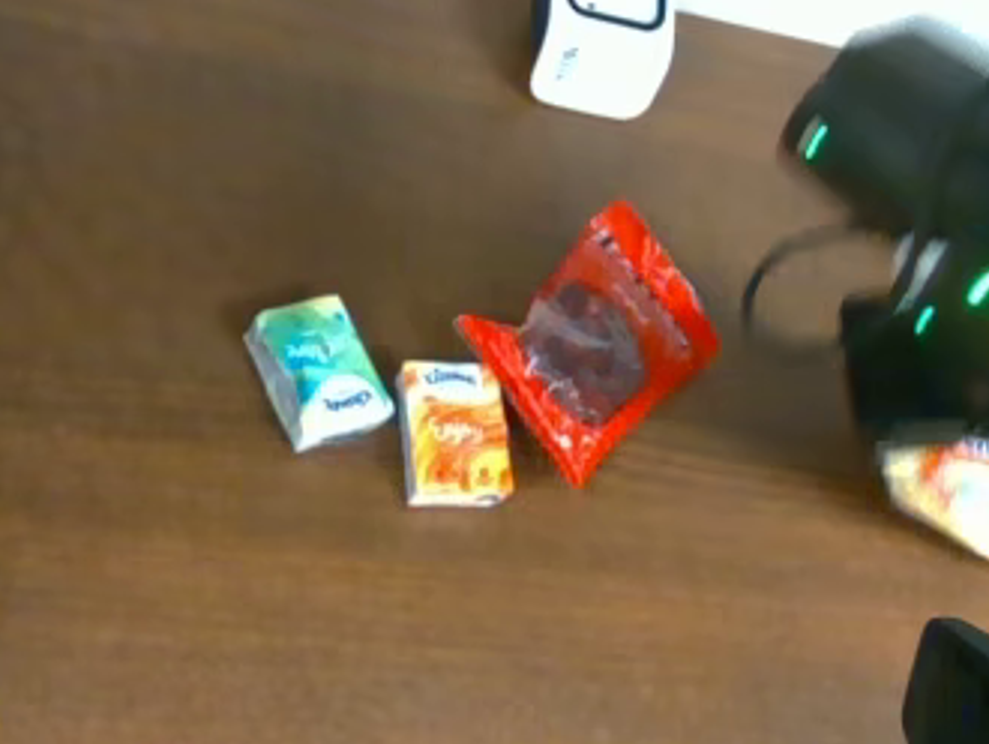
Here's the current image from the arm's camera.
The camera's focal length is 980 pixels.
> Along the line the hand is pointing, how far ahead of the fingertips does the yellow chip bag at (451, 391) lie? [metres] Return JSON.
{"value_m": 0.375}
